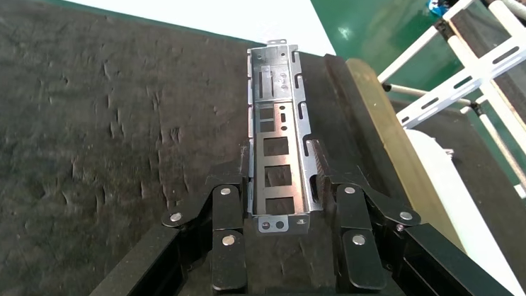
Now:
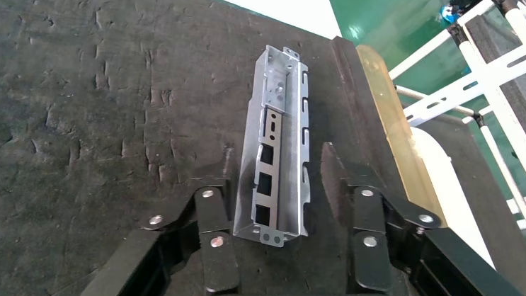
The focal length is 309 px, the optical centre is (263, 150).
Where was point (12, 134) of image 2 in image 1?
[44, 189]
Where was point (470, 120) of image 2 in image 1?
[468, 109]
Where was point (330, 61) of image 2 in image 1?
[323, 78]
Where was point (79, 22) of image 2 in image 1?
[90, 76]
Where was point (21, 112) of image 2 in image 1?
[50, 168]
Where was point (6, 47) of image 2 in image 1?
[30, 110]
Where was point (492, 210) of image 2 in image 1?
[500, 197]
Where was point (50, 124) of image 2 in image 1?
[76, 176]
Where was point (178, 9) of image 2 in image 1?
[176, 50]
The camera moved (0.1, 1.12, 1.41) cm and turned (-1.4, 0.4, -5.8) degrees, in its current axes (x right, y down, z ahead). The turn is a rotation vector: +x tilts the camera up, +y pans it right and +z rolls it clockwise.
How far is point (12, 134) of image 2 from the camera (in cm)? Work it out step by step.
Match in image 1: (44, 189)
Lens distortion: small
Corrected for the turn = (44, 189) rotated by (1.4, -0.4, 5.8) degrees = (39, 159)
Shift in x = 39 − 12 = 27 px
Pixels from centre = 39 − 263 = -224 px
Depth = (focal length × move right − pixels from centre × move ahead) / shift = (309 × 0.1 − (-224) × 1.41) / 27 = (30.9 − (-315.84)) / 27 = 346.74 / 27 = 12.8 cm
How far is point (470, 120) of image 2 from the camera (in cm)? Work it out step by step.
Match in image 1: (468, 109)
Lens distortion: small
Corrected for the turn = (468, 109) rotated by (1.4, -0.4, 5.8) degrees = (469, 122)
Shift in y = 122 − 120 = 2 px, too small to triangulate
Depth ≈ 143.6 cm
